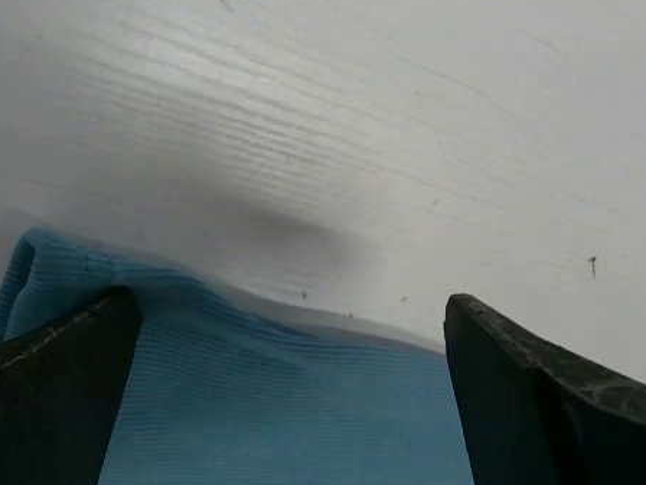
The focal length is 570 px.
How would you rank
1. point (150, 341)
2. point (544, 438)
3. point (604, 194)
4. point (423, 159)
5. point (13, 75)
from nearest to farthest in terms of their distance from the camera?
point (544, 438) < point (13, 75) < point (150, 341) < point (423, 159) < point (604, 194)

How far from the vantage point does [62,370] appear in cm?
10.7

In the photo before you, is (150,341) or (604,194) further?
(604,194)

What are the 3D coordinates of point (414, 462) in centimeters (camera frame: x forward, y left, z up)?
(21.6, -3.5, -8.4)

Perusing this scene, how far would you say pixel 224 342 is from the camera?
6.62 inches

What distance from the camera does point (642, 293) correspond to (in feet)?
0.812

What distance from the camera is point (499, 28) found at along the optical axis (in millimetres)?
178

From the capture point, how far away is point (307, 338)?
178 mm

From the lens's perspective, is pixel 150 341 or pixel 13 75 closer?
pixel 13 75

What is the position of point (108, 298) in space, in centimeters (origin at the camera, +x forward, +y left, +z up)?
(13.6, 5.2, -1.4)

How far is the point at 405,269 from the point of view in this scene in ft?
0.621

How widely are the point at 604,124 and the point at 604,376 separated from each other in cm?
14.7

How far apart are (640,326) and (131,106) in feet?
0.763

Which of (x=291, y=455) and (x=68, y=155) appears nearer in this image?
(x=68, y=155)

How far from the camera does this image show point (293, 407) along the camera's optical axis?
0.611 feet

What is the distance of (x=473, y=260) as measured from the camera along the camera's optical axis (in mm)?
201

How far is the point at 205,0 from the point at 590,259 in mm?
174

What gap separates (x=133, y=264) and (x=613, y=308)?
19.8 cm

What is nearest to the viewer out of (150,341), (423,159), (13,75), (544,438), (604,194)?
(544,438)

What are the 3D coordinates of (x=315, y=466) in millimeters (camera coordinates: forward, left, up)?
(198, 3, -79)

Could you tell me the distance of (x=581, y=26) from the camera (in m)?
0.192

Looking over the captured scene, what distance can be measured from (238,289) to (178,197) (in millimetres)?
33

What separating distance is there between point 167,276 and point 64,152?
0.041m
